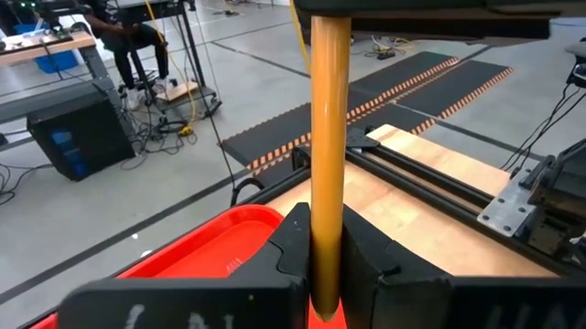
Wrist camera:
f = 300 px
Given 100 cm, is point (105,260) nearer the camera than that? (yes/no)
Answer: no
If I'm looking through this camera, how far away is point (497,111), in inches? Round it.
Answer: 95 in
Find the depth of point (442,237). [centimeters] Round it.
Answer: 46 cm
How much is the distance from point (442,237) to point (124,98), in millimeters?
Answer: 2913 mm
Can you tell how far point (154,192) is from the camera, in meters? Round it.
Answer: 1.86 m
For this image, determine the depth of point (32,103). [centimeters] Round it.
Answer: 183 cm
